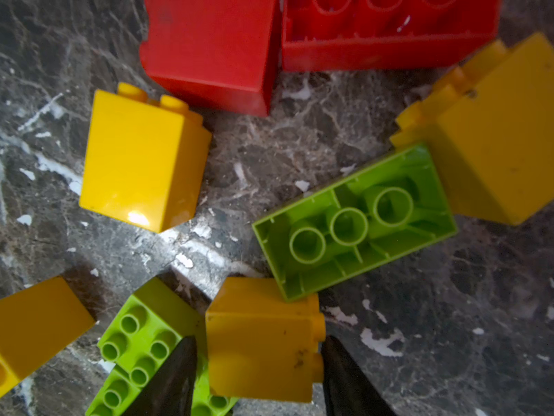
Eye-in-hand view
If you measured from the camera, would pixel (410, 268) or the upturned green brick at (355, 223) be closer? Answer: the upturned green brick at (355, 223)
Tell me the distance from the viewpoint to the studs-up green brick at (139, 334). Answer: around 9.7 centimeters
How long would a straight line from the upturned green brick at (355, 223) to the studs-up green brick at (139, 334) be? Answer: around 10.1 centimeters
What depth would a depth sensor at the camera report for the yellow brick at (262, 363)? Answer: around 8.2 centimeters
Which is nearest the camera out of pixel (413, 386) and pixel (251, 395)? Answer: pixel (251, 395)
camera to pixel (179, 169) distance pls Answer: around 8.0 centimeters
which is nearer, pixel (527, 105) or pixel (391, 343) Answer: pixel (527, 105)
How far away does pixel (378, 128) sit from the point where this was shot? Answer: around 10.3 centimeters
